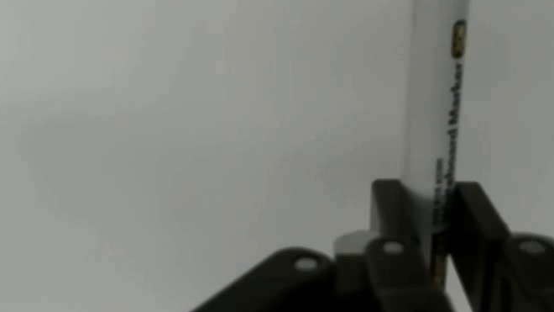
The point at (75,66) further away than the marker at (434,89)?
yes
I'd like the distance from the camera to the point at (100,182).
40.1 centimetres
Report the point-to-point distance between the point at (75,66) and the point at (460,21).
27.3 centimetres
